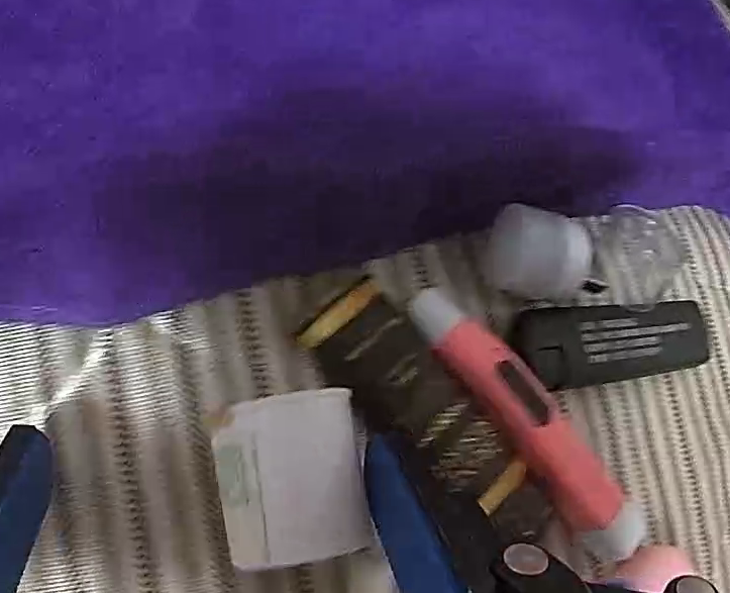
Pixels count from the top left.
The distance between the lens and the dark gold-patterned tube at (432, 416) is 14 centimetres.
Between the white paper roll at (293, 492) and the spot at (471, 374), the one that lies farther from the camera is the spot at (471, 374).
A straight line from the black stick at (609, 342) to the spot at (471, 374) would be 5 centimetres long.
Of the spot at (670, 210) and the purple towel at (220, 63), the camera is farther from the spot at (670, 210).
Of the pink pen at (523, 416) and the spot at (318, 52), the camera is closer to the pink pen at (523, 416).
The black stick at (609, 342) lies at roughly 16 centimetres from the camera.
